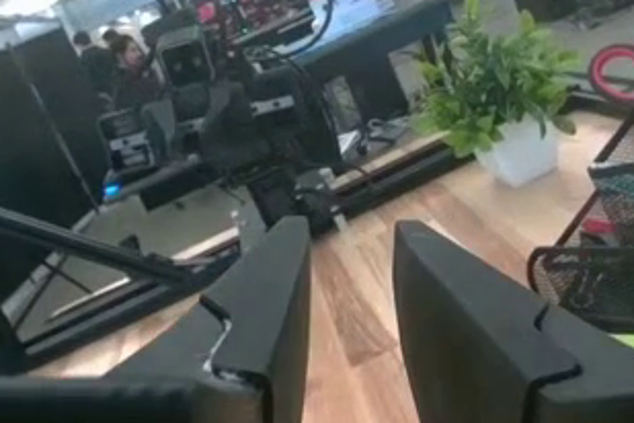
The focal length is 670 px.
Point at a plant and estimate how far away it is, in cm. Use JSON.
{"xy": [495, 83], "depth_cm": 62.8}
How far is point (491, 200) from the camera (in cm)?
65.7
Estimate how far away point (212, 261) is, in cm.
77.6
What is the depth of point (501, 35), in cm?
63.8
